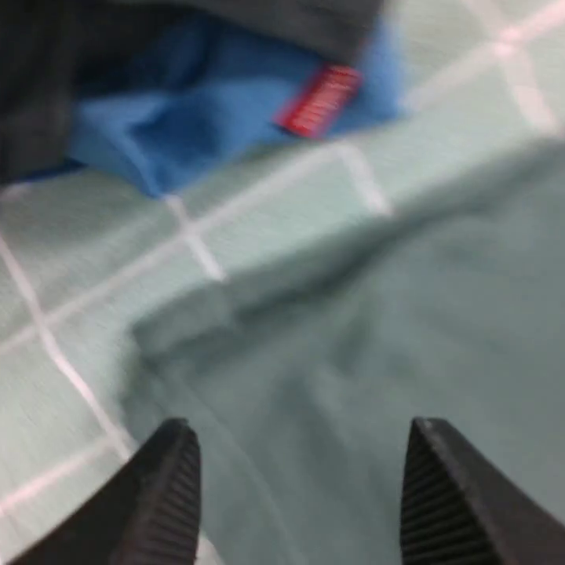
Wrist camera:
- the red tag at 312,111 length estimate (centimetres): 2.2
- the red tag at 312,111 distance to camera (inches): 7.3
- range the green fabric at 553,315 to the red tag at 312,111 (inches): 3.2
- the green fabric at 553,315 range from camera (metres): 0.185
